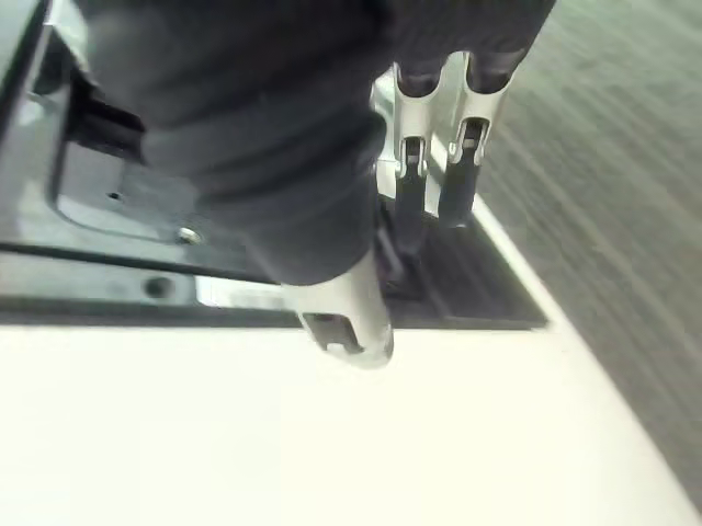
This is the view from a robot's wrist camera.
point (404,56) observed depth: 66 mm
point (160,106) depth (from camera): 45 mm
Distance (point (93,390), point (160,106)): 142 mm
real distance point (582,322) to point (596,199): 180 mm
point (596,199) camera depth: 480 mm
